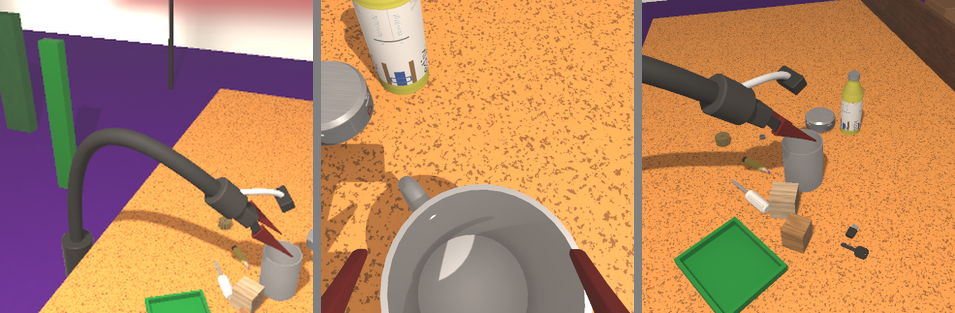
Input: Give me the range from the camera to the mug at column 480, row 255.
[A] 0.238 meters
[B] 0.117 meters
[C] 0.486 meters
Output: A
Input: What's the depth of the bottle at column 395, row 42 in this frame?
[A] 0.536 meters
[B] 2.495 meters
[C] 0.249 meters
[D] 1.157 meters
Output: C
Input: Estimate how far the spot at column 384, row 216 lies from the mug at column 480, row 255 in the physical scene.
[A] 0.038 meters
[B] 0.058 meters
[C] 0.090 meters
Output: C
